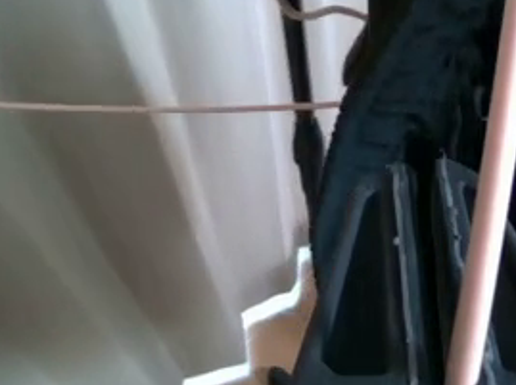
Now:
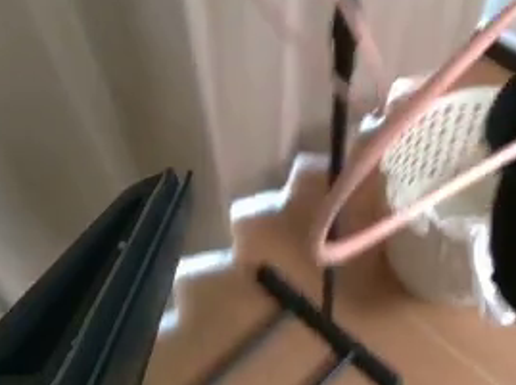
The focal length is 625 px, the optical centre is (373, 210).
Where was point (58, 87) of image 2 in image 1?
[31, 238]
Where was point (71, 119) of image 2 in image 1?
[50, 267]
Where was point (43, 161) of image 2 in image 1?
[24, 313]
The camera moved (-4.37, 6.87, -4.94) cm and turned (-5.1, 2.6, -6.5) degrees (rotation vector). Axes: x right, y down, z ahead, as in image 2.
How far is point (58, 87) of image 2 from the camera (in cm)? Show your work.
In image 1: (31, 238)
Lens distortion: small
With the camera's turn undone = (31, 238) rotated by (5.1, -2.6, 6.5) degrees = (-6, 141)
Parallax in x = -6 - 58 = -64 px
Pixels from centre = -6 - 373 = -379 px
Depth = (focal length · move right - pixels from centre · move ahead) / parallax = (625 · (-4.37) - (-379) · (-4.94)) / (-64) = (-2731.25 - 1872.26) / (-64) = -4603.51 / (-64) = 71.9 cm
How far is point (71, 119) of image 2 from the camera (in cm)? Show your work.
In image 1: (50, 267)
Lens distortion: small
With the camera's turn undone = (50, 267) rotated by (5.1, -2.6, 6.5) degrees = (12, 173)
Parallax in x = 12 - 71 = -59 px
Pixels from centre = 12 - 373 = -361 px
Depth = (focal length · move right - pixels from centre · move ahead) / parallax = (625 · (-4.37) - (-361) · (-4.94)) / (-59) = (-2731.25 - 1783.34) / (-59) = -4514.59 / (-59) = 76.5 cm
